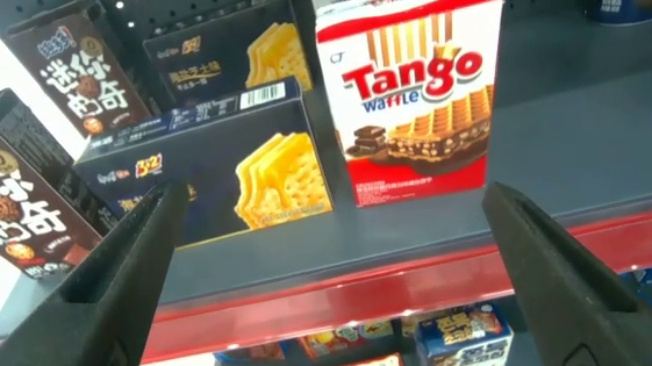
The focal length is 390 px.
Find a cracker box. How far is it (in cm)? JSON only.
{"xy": [407, 50], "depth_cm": 21.3}
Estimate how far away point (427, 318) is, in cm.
50.2
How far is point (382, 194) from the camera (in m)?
0.30
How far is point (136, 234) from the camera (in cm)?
10.0
